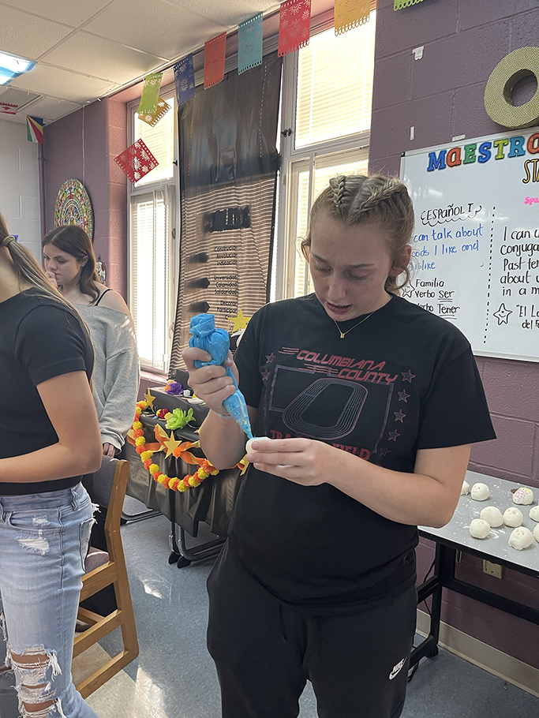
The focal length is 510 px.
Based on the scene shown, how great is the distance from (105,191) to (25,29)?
136 centimetres

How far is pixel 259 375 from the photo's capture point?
100 centimetres

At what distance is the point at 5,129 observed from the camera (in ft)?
15.7

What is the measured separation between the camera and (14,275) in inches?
43.6

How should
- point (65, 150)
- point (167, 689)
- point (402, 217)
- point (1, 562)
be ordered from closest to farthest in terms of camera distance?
point (402, 217) < point (1, 562) < point (167, 689) < point (65, 150)

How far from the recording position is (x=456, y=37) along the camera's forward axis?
1896mm

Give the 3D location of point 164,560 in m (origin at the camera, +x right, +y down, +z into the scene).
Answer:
(-0.54, 1.04, 2.64)

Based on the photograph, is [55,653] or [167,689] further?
[167,689]

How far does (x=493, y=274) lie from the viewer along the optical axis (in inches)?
74.2

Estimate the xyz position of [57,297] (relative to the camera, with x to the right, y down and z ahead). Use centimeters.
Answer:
(-47, -13, 113)

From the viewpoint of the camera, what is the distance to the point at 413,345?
87 centimetres

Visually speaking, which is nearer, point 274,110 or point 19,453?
point 19,453

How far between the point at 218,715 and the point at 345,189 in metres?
1.67

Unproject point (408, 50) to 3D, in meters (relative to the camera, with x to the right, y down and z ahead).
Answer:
(0.56, -1.24, 2.05)

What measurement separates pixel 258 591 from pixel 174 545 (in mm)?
1828

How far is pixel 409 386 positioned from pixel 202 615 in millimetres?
1779

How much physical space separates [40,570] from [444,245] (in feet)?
5.71

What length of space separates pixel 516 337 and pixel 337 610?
1329 millimetres

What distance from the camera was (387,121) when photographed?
84.4 inches

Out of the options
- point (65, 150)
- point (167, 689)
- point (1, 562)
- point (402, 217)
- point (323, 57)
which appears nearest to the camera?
point (402, 217)

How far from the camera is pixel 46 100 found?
14.0 feet

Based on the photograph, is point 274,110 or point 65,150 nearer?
point 274,110

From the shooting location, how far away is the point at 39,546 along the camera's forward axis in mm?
1068
